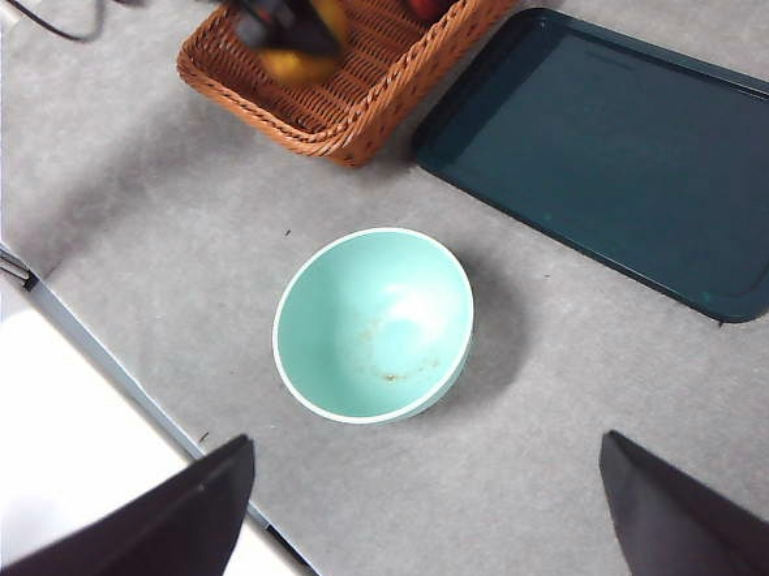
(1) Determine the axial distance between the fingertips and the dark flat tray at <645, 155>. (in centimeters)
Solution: About 29.6cm
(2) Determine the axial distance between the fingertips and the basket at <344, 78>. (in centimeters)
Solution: About 41.1cm
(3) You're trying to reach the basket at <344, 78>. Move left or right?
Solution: Left
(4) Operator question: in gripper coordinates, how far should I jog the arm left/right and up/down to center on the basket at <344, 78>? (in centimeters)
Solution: Left by 6.7cm, up by 7.5cm
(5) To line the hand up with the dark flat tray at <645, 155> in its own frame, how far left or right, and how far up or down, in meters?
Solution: Right by 0.144m, up by 0.027m
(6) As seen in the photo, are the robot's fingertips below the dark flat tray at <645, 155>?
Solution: Yes
